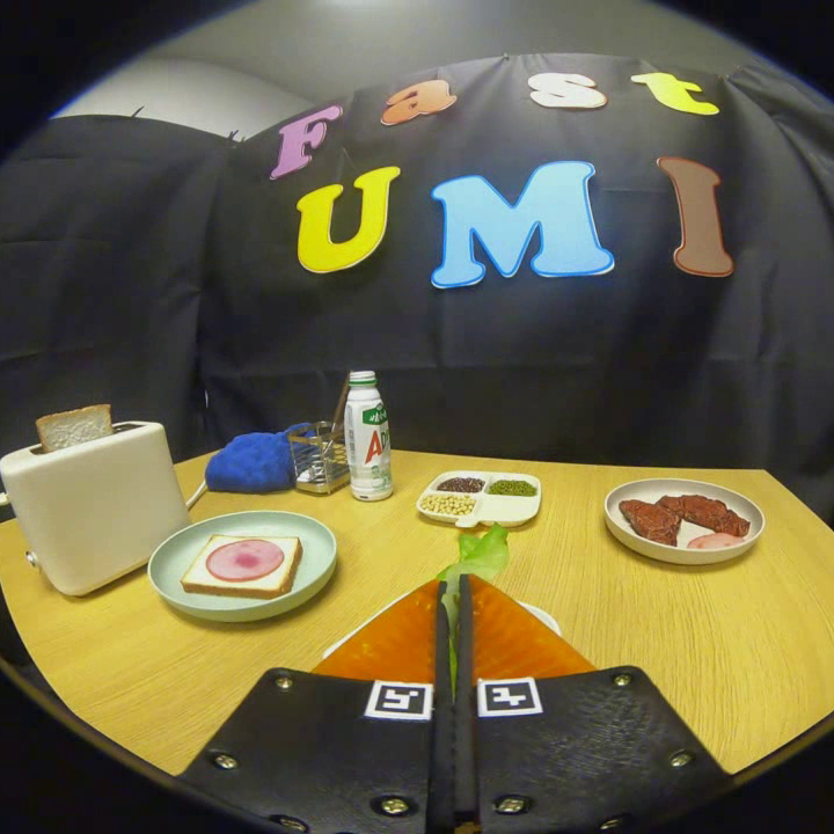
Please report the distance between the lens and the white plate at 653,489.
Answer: around 48.5cm
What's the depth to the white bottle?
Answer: around 51.2cm
